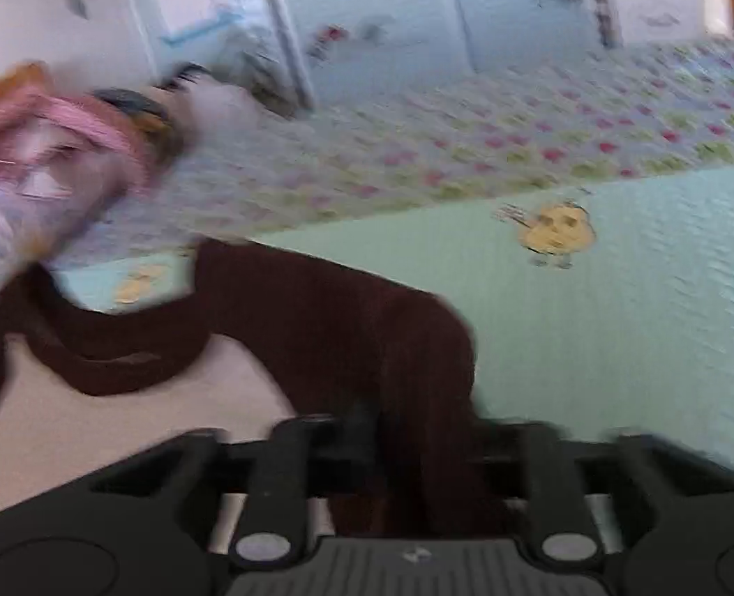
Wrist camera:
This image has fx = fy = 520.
deeper of the flowered quilt at pixel [558, 132] and the mint-green quilt at pixel [698, 341]: The flowered quilt.
the point at [63, 415] distance from lens: 0.456 meters.
the point at [290, 481] z distance from camera: 0.075 meters.
the point at [95, 443] depth from viewpoint: 0.406 meters.
more distant: the point at [170, 28] or the point at [148, 196]: The point at [170, 28].
the point at [80, 444] ↔ the mint-green quilt at pixel [698, 341] distance: 0.505 meters.
far object the point at [153, 105] vs the point at [80, 444]: The point at [153, 105].
the point at [63, 415]–the flowered quilt at pixel [558, 132] distance: 0.679 meters.
